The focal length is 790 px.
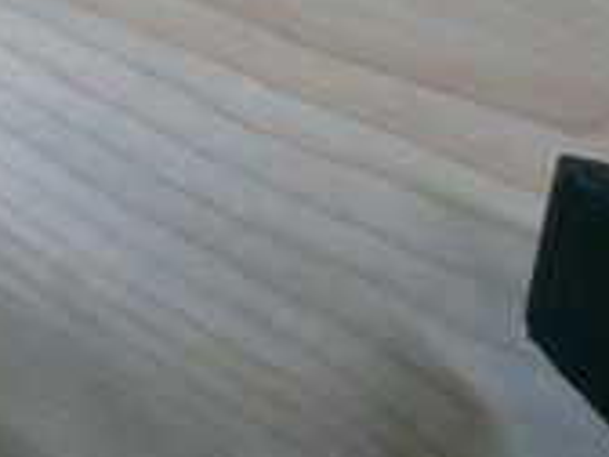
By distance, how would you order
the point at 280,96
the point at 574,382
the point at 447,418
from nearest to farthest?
the point at 574,382 → the point at 447,418 → the point at 280,96

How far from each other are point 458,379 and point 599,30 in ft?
0.25

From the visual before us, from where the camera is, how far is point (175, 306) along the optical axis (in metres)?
0.12

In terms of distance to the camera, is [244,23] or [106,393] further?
[244,23]

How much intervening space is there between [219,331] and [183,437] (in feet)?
0.05

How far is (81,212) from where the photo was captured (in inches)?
4.80

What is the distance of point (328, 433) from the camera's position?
0.370 ft

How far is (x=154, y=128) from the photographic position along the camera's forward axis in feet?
0.43

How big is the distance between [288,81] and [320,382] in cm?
5.4

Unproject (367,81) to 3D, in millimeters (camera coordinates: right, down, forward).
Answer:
(11, -26, 143)

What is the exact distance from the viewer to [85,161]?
0.13 m

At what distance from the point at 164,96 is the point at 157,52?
1.0cm

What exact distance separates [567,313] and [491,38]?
72mm

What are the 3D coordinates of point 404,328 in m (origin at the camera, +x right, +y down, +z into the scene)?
(0.014, 0.014, 0.122)

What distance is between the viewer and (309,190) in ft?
0.43

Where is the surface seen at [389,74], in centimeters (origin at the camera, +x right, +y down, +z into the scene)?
(1.5, -2.8, 14.4)

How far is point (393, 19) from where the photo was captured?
15.1cm

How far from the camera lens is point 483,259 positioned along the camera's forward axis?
129mm

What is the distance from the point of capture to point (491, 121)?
143 millimetres

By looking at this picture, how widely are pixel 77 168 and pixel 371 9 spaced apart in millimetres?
64

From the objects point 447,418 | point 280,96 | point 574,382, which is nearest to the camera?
point 574,382

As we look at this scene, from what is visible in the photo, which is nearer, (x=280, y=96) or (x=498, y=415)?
(x=498, y=415)

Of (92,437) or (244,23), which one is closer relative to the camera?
(92,437)
